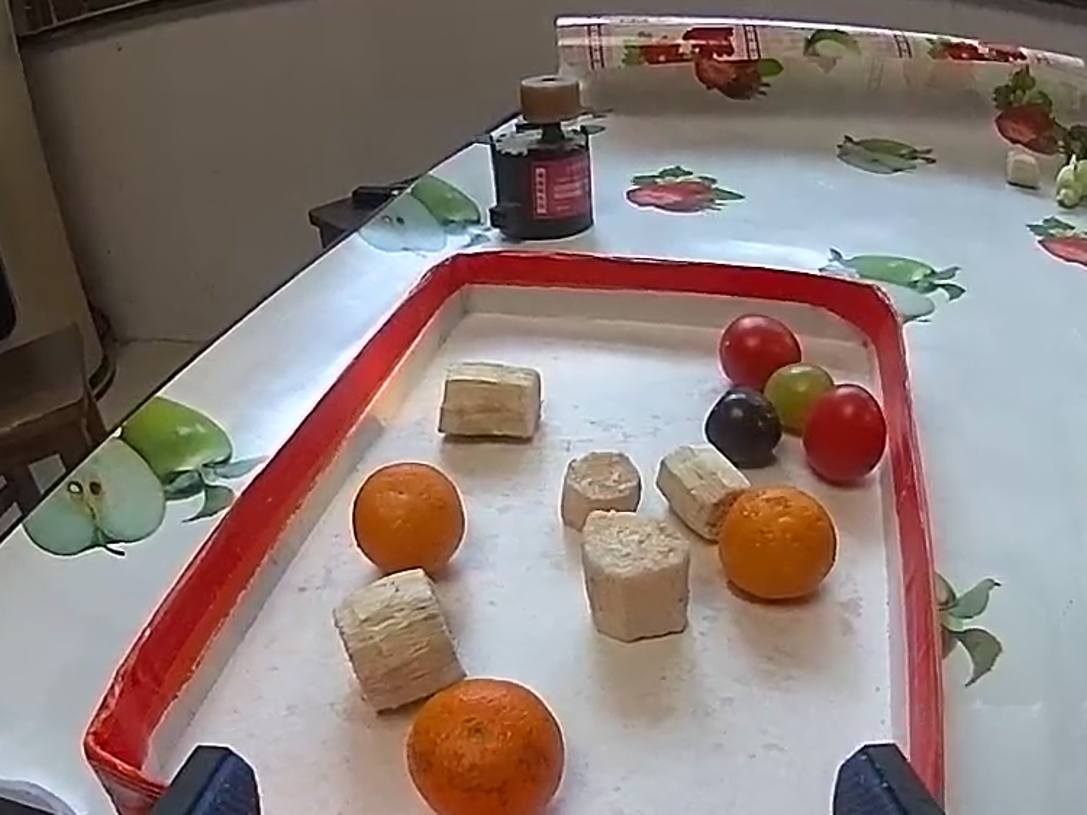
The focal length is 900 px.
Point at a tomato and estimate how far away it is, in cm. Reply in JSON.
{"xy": [842, 427], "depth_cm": 29.1}
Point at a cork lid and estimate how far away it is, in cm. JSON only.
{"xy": [544, 99], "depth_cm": 45.3}
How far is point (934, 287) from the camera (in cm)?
42.8
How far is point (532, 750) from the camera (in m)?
0.20
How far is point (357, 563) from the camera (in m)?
0.29
